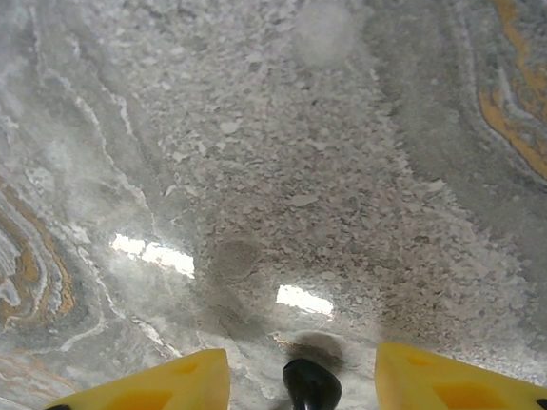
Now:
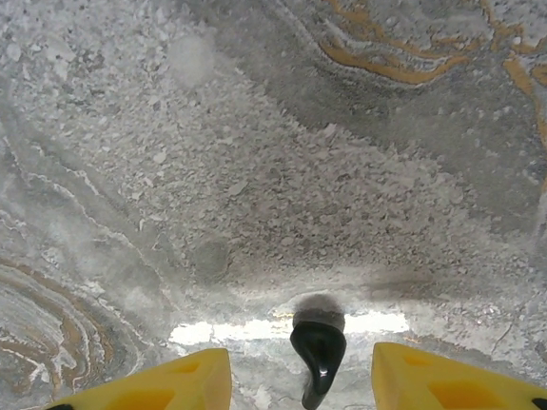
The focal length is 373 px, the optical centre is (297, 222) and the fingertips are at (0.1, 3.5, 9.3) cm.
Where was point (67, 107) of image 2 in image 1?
[137, 11]
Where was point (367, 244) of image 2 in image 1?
[407, 310]
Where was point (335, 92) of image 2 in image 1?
[464, 150]
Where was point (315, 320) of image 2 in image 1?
[314, 359]
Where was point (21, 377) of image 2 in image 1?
out of view
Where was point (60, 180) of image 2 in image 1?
[88, 96]
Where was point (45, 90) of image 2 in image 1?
out of view
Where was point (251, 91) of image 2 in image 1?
[375, 105]
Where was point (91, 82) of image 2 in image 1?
out of view
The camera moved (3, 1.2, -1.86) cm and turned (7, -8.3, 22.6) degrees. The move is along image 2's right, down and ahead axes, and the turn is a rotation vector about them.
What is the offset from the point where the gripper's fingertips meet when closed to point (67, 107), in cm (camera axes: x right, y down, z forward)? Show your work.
In image 1: (137, 11)
Lens distortion: small
Without the rotation = (137, 11) rotated by (-7, 8.3, -22.6) degrees = (150, 135)
Parallax in x = 150 - 67 = 83 px
Pixels from centre = 150 - 297 = -147 px
Depth = (focal length * move right - pixels from centre * move ahead) / parallax = (373 * 3 - (-147) * (-1.86)) / 83 = (1119 - 273.42) / 83 = 845.58 / 83 = 10.2 cm
Right of the camera = (x - centre x) * depth / focal length = (67 - 297) * 10.2 / 373 = -6.3 cm
Down from the camera = (y - centre y) * depth / focal length = (107 - 222) * 10.2 / 373 = -3.1 cm
From the fingertips = (right, down, depth) - fingertips = (-6.3, -3.1, 10.2) - (0.1, 3.5, 9.3) = (-6.4, -6.6, 0.9) cm
Is that point where the fingertips would close? no
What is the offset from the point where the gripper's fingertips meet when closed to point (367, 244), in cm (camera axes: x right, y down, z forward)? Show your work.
In image 1: (407, 310)
Lens distortion: small
Without the rotation = (407, 310) rotated by (-7, 8.3, -22.6) degrees = (510, 300)
Parallax in x = 510 - 367 = 143 px
Pixels from centre = 510 - 297 = 213 px
Depth = (focal length * move right - pixels from centre * move ahead) / parallax = (373 * 3 - 213 * (-1.86)) / 143 = (1119 - (-396.18)) / 143 = 1515.18 / 143 = 10.6 cm
Right of the camera = (x - centre x) * depth / focal length = (367 - 297) * 10.6 / 373 = 2.0 cm
Down from the camera = (y - centre y) * depth / focal length = (244 - 222) * 10.6 / 373 = 0.6 cm
From the fingertips = (right, down, depth) - fingertips = (2.0, 0.6, 10.6) - (0.1, 3.5, 9.3) = (1.9, -2.9, 1.3) cm
Is that point where the fingertips would close? no
